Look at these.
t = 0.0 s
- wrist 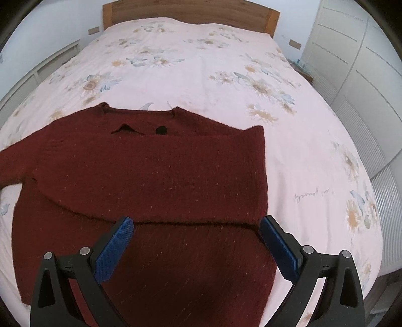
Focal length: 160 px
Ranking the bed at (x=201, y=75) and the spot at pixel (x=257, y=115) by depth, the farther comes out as the bed at (x=201, y=75).
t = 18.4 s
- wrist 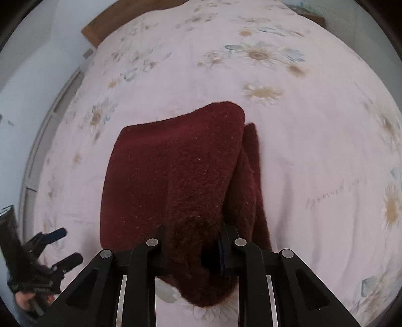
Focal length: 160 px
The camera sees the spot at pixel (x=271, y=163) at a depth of 20.9cm.
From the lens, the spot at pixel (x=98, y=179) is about 33.5cm away.
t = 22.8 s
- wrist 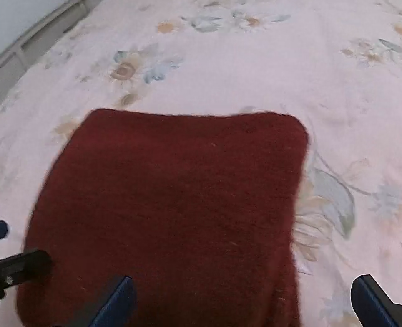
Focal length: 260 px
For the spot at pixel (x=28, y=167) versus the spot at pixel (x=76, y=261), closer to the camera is the spot at pixel (x=76, y=261).
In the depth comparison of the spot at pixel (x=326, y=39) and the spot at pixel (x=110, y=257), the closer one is the spot at pixel (x=110, y=257).
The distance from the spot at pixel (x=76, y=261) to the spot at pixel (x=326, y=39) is 49.3cm.
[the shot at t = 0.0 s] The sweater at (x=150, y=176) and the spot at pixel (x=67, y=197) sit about 14.3cm from each other.
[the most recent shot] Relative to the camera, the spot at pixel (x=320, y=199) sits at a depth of 21.9cm.
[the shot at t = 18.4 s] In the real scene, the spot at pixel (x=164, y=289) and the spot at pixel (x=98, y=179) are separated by 29.7cm, point to point.
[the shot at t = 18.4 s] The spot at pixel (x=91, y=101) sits 55.8cm from the camera.
